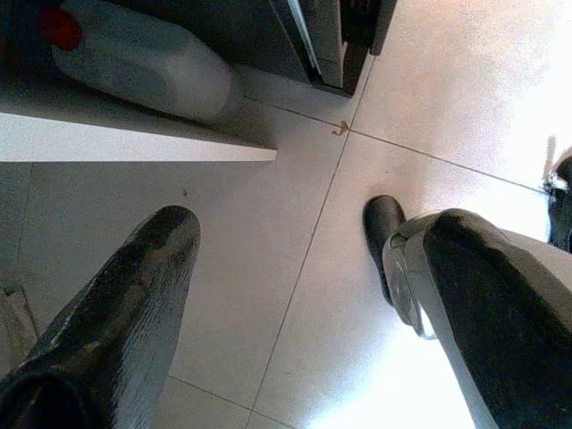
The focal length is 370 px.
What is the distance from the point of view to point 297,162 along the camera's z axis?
2.088 ft

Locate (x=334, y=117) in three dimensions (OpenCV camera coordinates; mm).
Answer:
(78, -164, 620)

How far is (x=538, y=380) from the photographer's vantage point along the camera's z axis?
6.0 centimetres

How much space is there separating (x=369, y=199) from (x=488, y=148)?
20.8 centimetres

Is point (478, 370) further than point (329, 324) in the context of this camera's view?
No

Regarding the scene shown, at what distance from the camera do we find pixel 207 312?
696 millimetres

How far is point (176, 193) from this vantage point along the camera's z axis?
0.676 meters

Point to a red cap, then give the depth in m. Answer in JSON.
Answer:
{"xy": [61, 29], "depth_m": 0.404}

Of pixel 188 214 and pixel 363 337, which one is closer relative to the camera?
pixel 188 214

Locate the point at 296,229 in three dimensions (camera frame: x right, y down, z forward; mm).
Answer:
(13, 28, 651)

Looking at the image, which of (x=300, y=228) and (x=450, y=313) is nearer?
(x=450, y=313)

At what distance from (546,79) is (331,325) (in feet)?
1.768

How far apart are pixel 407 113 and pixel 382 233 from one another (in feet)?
0.671

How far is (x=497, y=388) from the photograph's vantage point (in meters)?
0.071

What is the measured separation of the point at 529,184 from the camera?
59.1 centimetres

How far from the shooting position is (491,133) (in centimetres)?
59.1

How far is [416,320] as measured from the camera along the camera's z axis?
1.018 feet

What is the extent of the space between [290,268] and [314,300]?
7.2cm
